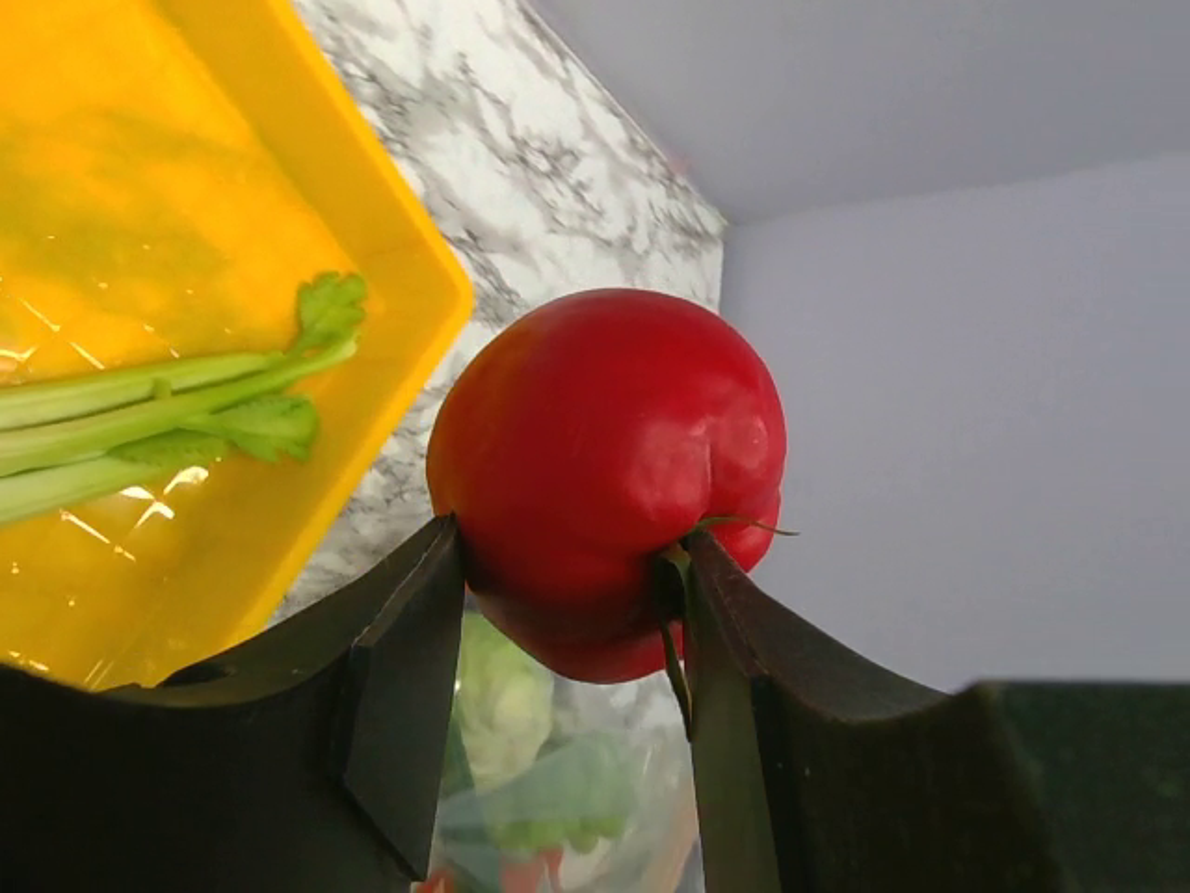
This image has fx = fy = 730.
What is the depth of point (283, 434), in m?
0.349
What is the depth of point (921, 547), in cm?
75.4
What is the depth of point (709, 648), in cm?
10.2
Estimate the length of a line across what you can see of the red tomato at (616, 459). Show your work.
Actual span ≈ 7.2 cm
Edge pixels: (483, 607), (735, 330)
Apparent span = sqrt((735 - 483)^2 + (607 - 330)^2) = 374 px
